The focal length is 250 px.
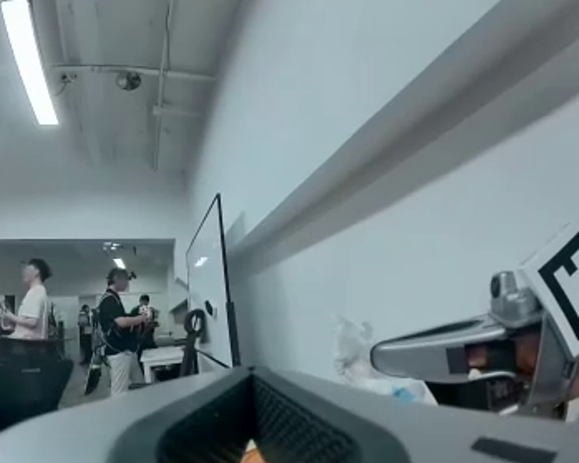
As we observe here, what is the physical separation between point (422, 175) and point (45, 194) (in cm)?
368.8

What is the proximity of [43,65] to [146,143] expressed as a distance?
1.639m

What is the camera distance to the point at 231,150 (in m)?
1.498

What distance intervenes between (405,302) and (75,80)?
111.37 inches

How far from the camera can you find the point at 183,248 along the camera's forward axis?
2974 millimetres

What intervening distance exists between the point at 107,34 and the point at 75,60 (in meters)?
0.348

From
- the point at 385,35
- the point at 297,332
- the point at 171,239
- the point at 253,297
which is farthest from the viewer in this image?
the point at 171,239

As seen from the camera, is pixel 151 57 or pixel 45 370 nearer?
pixel 45 370

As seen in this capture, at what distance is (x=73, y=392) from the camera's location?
97.02 inches

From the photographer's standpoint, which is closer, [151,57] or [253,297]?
[253,297]

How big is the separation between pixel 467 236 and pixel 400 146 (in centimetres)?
30.3

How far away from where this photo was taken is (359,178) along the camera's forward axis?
821 millimetres

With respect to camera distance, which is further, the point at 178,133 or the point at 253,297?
the point at 178,133

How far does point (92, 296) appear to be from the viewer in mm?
3691

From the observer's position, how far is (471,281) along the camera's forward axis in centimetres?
50.2

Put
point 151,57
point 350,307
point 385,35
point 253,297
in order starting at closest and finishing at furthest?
point 385,35
point 350,307
point 253,297
point 151,57

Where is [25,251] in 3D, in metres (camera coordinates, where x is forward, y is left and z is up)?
(3.291, 5.114, -0.310)

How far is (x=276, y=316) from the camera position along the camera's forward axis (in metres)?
1.294

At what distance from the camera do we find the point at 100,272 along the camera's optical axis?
3887 millimetres

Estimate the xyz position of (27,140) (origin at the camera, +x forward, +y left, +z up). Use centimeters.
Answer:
(205.8, 323.1, 125.3)

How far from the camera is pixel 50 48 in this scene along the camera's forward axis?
1.264 m

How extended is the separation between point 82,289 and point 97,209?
2.270 meters

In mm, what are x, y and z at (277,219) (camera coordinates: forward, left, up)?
(1121, 50, 52)
